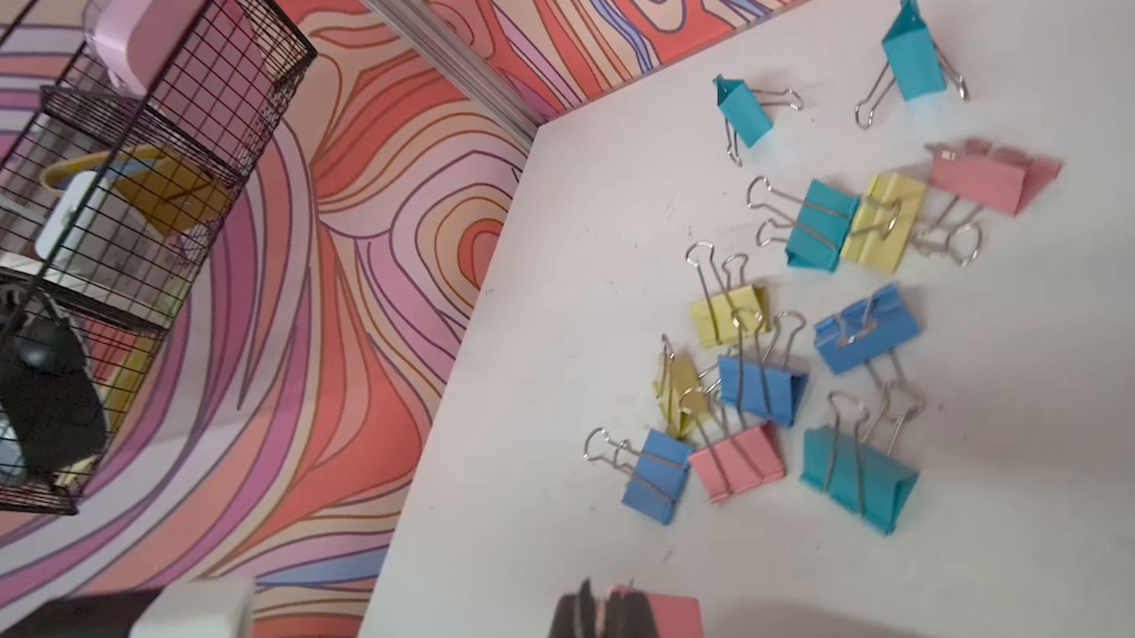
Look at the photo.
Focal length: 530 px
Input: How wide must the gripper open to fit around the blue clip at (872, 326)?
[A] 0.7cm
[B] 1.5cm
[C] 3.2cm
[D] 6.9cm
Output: C
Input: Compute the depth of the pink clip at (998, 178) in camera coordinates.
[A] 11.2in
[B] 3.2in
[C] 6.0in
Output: A
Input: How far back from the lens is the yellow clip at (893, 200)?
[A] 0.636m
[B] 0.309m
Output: B
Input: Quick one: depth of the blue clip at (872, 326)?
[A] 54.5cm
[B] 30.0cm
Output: B
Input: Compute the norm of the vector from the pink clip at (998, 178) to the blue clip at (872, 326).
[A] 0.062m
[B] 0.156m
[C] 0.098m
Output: C
